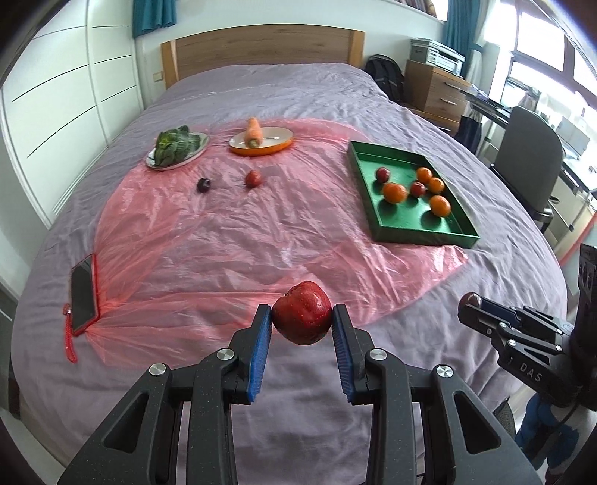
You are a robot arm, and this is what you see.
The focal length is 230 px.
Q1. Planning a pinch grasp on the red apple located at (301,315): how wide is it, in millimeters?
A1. 31

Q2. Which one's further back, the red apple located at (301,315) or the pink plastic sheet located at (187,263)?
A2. pink plastic sheet

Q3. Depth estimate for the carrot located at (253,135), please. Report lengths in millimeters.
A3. 499

